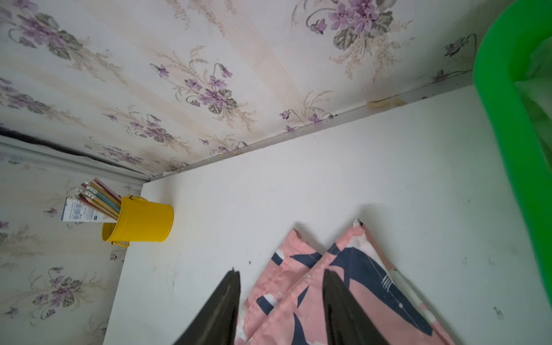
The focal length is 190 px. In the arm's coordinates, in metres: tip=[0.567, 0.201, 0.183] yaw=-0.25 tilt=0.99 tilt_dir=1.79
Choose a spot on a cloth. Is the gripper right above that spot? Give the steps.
Cloth: at (282, 318)
Spot straight below the gripper: (358, 266)
Gap right in the image ≈ -0.107 m
Gap up in the image ≈ -0.063 m
Image right, in the arm's axes = (cos(yaw), sin(yaw)) = (cos(-0.25), sin(-0.25)) = (0.969, -0.247)
Image up, in the arm's axes = (-sin(yaw), cos(yaw)) = (0.247, 0.969)
Move = gap right × image right + gap up × image up = -0.107 × (0.969, -0.247) + (-0.063) × (0.247, 0.969) = (-0.119, -0.035) m
New position = tip + move = (0.567, 0.201) + (-0.119, -0.035) = (0.448, 0.166) m
Distance to move = √((-0.119)² + (-0.035)²) = 0.124 m
Lined up (within 0.02 m)? 0.124 ≥ 0.02, so no
